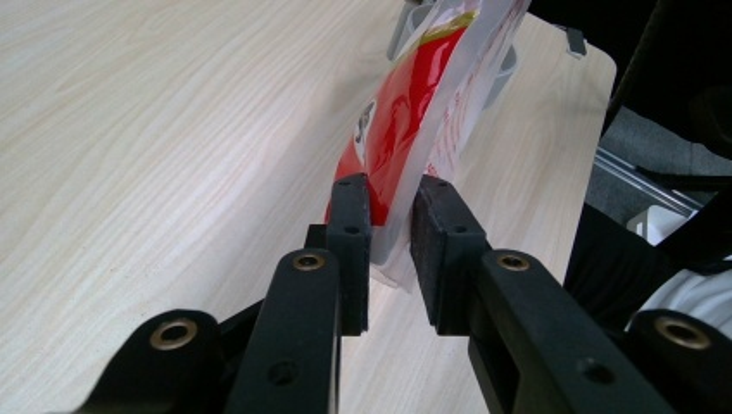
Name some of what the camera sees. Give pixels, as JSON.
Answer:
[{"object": "pouch", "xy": [406, 130]}]

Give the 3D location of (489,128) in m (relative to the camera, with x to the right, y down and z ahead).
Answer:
(0.122, -0.078, 0.370)

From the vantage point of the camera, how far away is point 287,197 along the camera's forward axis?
293 millimetres

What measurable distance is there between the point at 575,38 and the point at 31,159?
57.3 cm

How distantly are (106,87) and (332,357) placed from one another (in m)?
0.35

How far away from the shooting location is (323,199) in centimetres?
29.9

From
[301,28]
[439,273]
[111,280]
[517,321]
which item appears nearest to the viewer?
[517,321]

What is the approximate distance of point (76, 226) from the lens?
9.92 inches

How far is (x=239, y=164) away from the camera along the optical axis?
29.8 centimetres

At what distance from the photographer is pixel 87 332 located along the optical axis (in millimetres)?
225

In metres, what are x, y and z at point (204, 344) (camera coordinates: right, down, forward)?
(-0.025, 0.021, 0.058)

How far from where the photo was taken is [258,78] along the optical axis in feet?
1.12

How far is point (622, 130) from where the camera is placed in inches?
54.16

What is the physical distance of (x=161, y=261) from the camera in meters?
0.25

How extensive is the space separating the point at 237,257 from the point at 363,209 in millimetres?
193

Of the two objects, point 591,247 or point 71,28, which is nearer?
point 71,28

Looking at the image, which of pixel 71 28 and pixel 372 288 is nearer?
pixel 372 288

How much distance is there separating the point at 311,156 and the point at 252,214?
0.07 m
